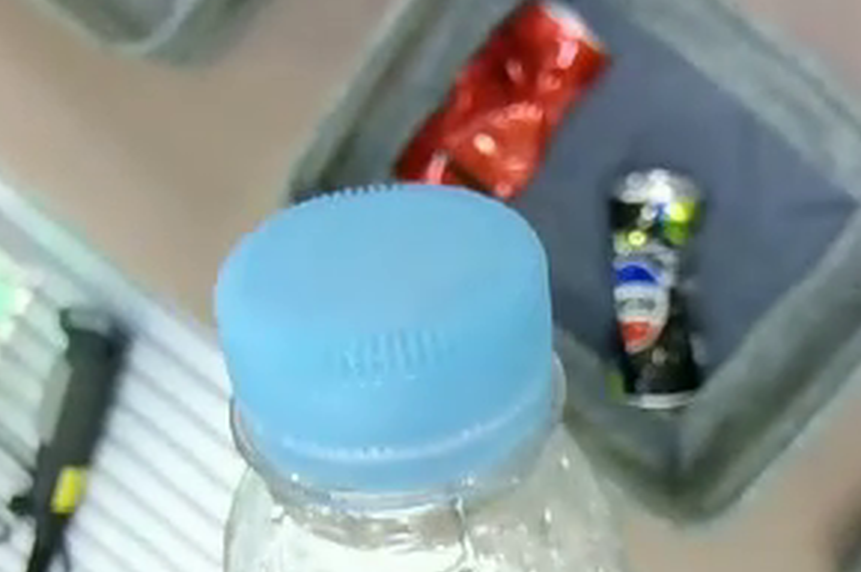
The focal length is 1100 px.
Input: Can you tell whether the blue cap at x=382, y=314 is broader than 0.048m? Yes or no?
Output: No.
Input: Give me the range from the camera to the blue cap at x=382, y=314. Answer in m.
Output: Around 0.092m.
